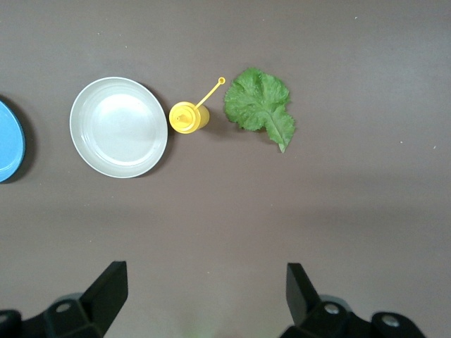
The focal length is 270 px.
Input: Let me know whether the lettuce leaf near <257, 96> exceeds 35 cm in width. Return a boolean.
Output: False
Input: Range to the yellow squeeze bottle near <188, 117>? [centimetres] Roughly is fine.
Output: 40 cm.
